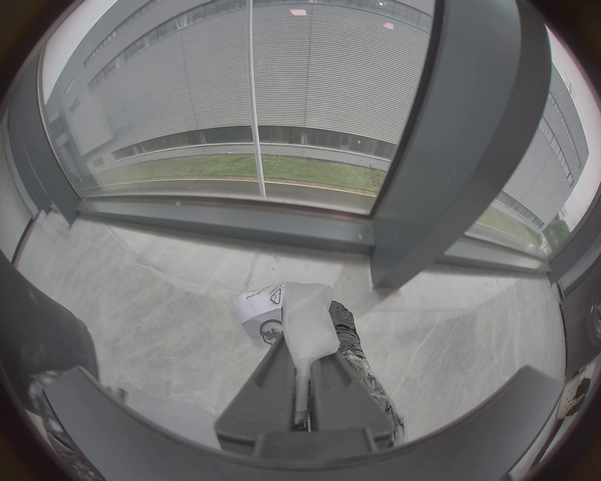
### Estimate depth: the point at [383, 109].
19.7 centimeters.

### I want to know how far the point at [292, 133] is from the point at [383, 109].
16.2 centimeters.

### nearer the camera? the point at [269, 138] or the point at [228, 268]
The point at [269, 138].

### depth of the point at [360, 281]
31.8 centimeters.

### depth of the point at [292, 133]
25.9 centimeters.

### Work out how far the point at [424, 261] is from the camera's viewpoint.
20.7 centimeters.

